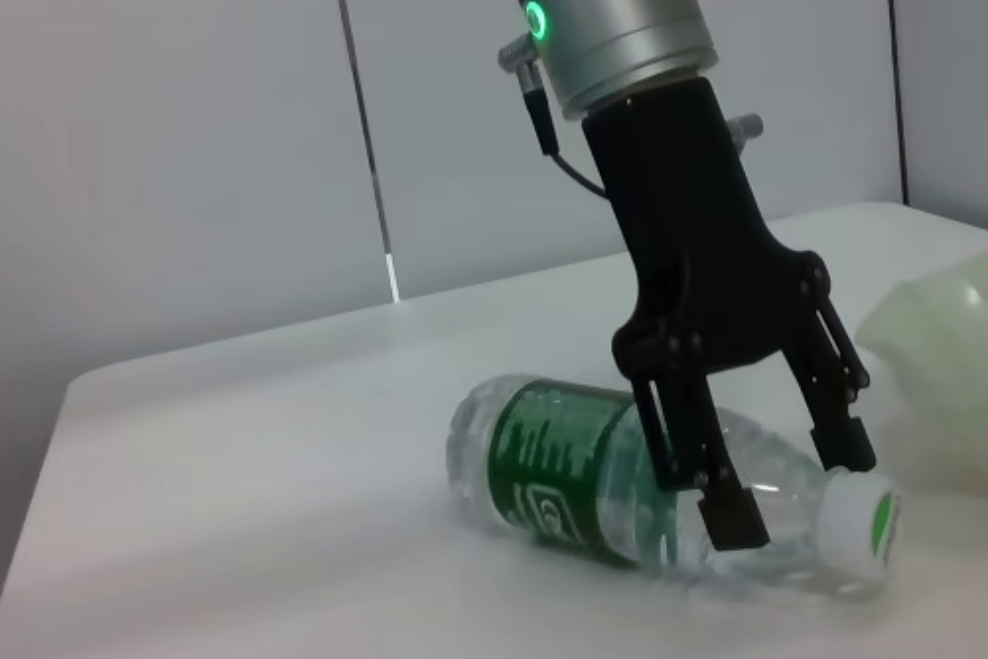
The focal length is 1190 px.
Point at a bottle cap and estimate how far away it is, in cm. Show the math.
Position in the image: (858, 513)
Edges: (847, 575), (867, 474)
Span in the image = √((867 − 847)² + (575 − 474)²) = 103 px
True span ≈ 3.4 cm
Distance from the camera = focal length × true span ÷ span in the image = 1190 × 3.4 ÷ 103 = 39.3 cm
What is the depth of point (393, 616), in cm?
43.7
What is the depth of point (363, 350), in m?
0.74
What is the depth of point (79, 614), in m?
0.47
